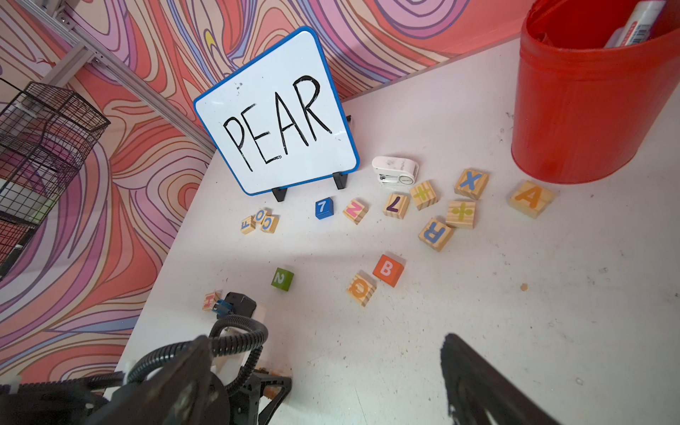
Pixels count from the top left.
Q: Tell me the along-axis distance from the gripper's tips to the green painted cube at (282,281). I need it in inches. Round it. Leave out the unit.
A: 10
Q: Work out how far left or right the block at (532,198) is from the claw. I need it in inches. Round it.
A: 9 to the right
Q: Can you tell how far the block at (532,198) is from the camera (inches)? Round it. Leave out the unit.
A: 11
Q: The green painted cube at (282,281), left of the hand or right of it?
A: left
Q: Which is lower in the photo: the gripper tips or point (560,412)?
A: point (560,412)
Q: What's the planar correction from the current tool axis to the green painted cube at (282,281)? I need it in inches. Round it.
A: 3 to the left; 8 down
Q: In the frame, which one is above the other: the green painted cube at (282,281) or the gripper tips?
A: the green painted cube at (282,281)
